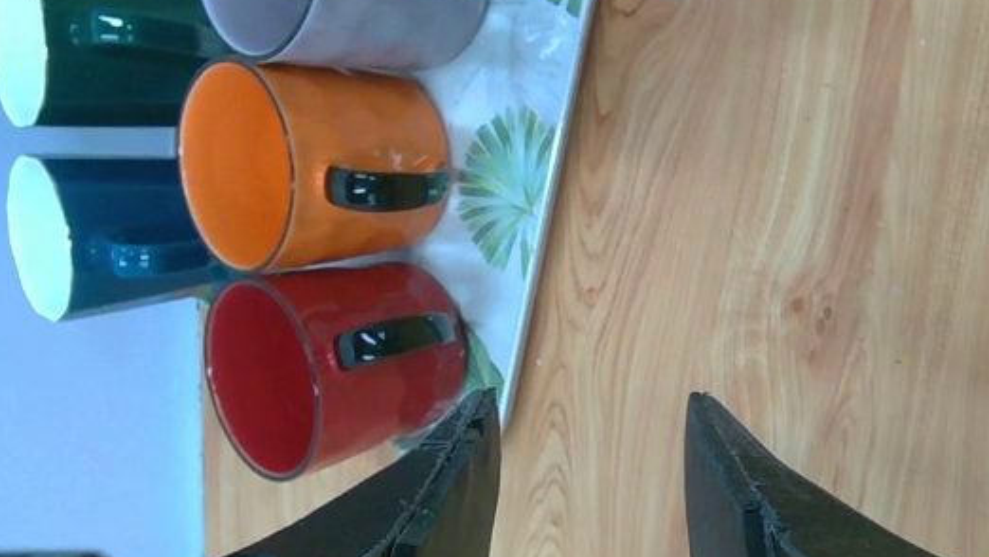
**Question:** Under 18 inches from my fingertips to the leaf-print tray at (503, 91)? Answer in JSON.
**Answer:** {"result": true}

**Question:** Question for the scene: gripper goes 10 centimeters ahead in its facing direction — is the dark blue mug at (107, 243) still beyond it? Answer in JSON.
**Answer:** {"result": true}

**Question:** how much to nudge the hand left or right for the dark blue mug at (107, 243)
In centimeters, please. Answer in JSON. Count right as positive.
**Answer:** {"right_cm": -23.0}

